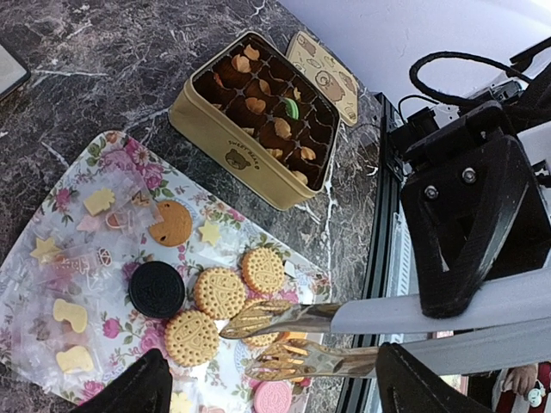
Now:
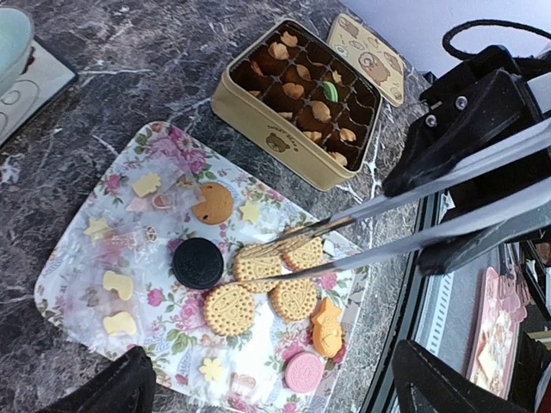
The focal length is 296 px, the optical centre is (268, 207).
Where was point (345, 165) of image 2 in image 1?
[307, 184]
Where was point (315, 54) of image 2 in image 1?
[277, 70]
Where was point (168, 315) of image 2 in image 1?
[127, 347]
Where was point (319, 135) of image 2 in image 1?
[280, 153]
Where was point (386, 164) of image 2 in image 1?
[342, 183]
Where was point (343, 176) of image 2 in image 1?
[304, 196]
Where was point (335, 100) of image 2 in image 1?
[296, 117]
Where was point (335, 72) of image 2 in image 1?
[295, 89]
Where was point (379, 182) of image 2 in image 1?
[335, 201]
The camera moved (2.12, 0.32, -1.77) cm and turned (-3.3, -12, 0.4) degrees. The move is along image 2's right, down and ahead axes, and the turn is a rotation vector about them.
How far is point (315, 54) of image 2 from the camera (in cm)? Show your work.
In image 1: (277, 70)
Lens distortion: too large to triangulate
Depth by eye ~ 36.8 cm
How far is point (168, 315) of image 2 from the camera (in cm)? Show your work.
In image 1: (127, 347)
Lens distortion: too large to triangulate
Depth by eye ~ 23.4 cm
